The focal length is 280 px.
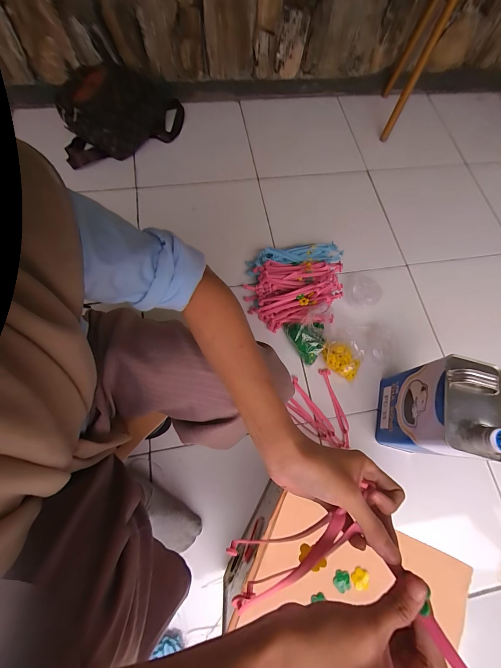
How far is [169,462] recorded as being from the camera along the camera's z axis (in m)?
0.635

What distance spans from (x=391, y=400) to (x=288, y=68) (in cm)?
113.2

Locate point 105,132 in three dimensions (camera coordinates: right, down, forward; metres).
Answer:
(-0.413, -0.575, 0.792)

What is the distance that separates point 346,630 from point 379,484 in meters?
0.103

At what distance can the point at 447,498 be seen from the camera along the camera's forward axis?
27.43 inches

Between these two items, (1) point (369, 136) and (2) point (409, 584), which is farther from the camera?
(1) point (369, 136)

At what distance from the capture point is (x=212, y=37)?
2.801 ft

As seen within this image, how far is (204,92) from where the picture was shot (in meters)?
0.953

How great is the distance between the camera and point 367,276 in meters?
0.813

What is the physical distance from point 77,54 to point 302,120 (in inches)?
28.24

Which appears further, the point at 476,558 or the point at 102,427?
the point at 476,558

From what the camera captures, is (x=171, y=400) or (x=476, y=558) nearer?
(x=171, y=400)

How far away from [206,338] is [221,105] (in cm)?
106.1

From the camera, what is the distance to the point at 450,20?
3.104 feet

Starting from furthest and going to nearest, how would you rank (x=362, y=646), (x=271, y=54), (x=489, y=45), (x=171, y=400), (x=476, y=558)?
1. (x=489, y=45)
2. (x=271, y=54)
3. (x=476, y=558)
4. (x=171, y=400)
5. (x=362, y=646)

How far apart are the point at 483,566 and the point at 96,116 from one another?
1481mm

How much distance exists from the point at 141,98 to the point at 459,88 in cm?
122.6

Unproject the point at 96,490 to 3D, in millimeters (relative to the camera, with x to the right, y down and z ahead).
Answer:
(-214, 217, 385)

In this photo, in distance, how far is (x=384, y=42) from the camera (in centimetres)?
92.6

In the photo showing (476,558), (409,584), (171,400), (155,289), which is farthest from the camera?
(476,558)

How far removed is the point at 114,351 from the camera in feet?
1.249

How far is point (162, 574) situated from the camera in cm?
40.8

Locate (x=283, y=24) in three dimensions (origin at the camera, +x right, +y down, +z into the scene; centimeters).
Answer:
(9.8, -92.7, 82.9)
